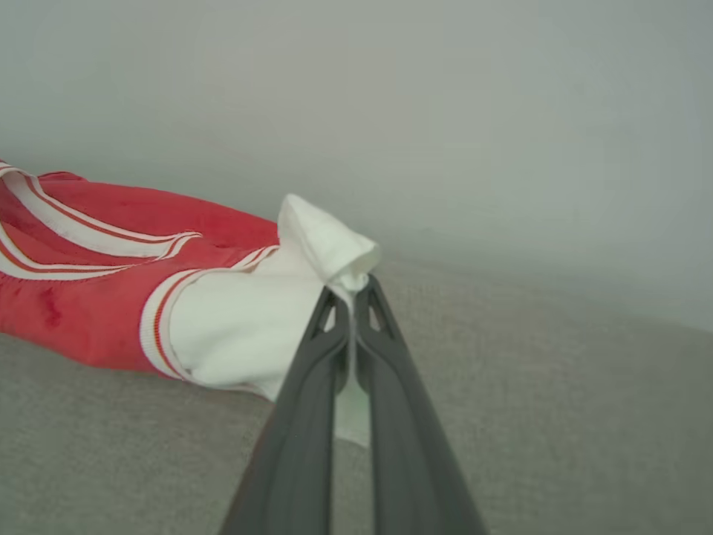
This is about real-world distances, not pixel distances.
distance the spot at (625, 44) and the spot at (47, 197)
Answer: around 455 mm
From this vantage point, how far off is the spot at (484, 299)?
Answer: around 279 mm
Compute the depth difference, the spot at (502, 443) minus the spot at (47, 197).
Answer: around -53 mm
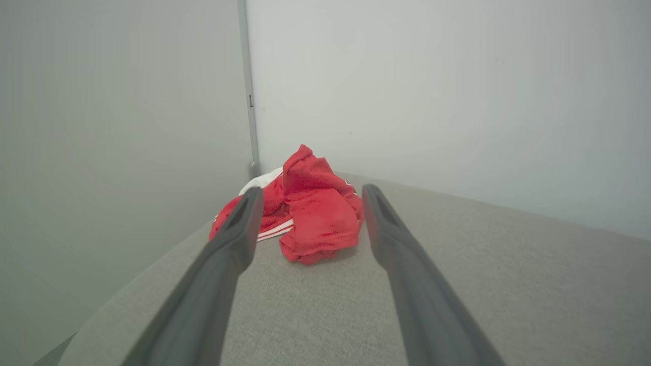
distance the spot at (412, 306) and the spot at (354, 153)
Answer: around 698 mm
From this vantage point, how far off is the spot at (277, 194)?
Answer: around 372 mm
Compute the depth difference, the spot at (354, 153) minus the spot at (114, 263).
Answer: around 222 mm
